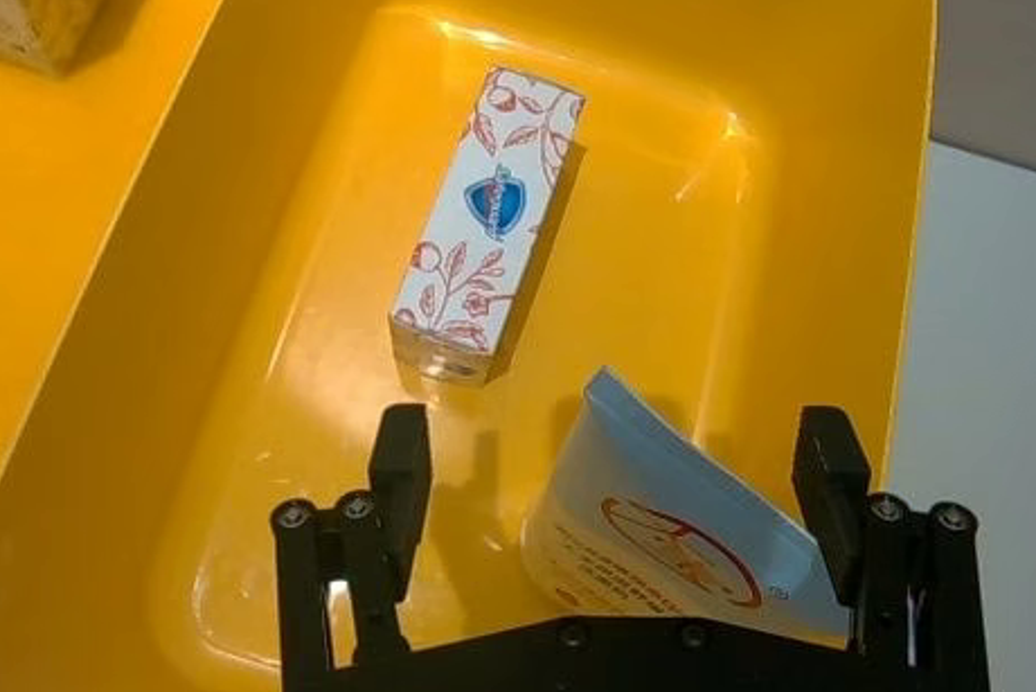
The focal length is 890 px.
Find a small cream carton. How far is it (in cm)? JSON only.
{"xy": [469, 262], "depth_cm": 28.4}
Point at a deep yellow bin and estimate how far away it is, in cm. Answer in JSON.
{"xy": [728, 267], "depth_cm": 36.7}
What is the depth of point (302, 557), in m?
0.141
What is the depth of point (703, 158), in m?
0.383
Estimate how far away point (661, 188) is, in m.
0.376
